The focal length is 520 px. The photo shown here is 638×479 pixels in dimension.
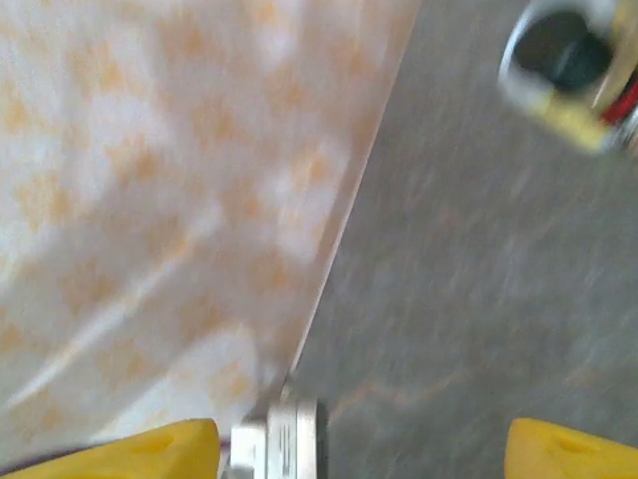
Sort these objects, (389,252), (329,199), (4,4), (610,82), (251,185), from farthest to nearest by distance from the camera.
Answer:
1. (329,199)
2. (251,185)
3. (4,4)
4. (389,252)
5. (610,82)

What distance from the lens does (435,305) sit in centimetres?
39.0

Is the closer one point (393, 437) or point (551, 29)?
point (551, 29)

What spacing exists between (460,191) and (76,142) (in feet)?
1.260

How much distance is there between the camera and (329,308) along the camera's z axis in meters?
0.541

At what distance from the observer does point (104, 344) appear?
0.571 metres

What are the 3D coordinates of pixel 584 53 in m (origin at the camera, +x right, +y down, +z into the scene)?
(0.111, -0.078, 0.209)

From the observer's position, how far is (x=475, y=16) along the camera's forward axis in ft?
1.552

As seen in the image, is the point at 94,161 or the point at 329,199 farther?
the point at 329,199

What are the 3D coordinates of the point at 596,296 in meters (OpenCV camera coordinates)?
(0.153, 0.031, 0.272)

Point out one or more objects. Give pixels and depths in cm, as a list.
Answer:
- small jar [596, 61]: 21.2 cm

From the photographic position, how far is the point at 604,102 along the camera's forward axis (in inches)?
8.87

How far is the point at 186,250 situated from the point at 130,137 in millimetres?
133

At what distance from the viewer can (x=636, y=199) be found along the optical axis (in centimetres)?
27.0

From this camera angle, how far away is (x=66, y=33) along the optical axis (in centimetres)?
52.8

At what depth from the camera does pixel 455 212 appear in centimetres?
40.5

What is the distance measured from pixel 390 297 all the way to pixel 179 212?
0.883ft

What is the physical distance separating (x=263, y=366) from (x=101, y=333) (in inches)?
7.43
